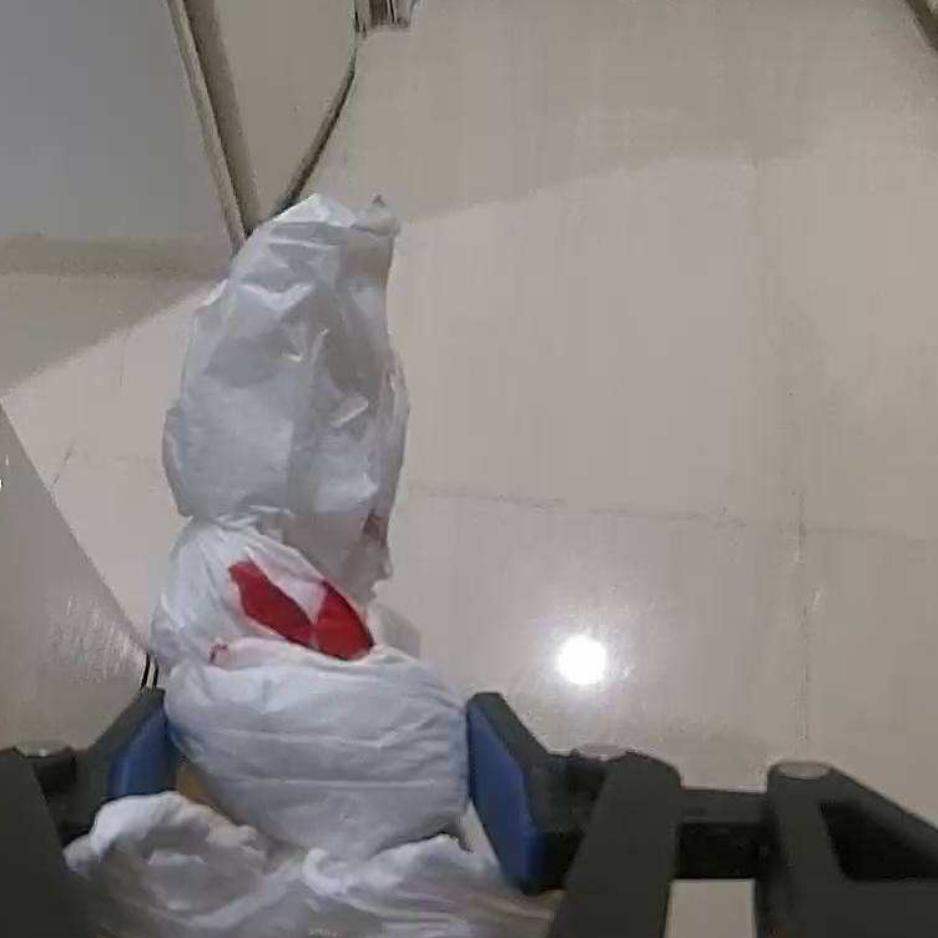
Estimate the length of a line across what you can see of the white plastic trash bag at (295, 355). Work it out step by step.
Real span: about 5.8 cm
Endpoints: (271, 535), (318, 197)
Span in pixels = sqrt((318 - 271)^2 + (535 - 197)^2) = 341 px
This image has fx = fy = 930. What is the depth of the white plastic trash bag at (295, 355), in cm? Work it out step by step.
Distance from the camera = focal length * real span / span in pixels = 930 * 5.8 / 341 = 15.8 cm
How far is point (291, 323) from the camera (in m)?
0.155
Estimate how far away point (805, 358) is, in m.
0.971
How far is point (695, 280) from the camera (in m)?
1.070
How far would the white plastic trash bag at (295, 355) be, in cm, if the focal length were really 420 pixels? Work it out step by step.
Distance from the camera = focal length * real span / span in pixels = 420 * 5.8 / 341 = 7.1 cm
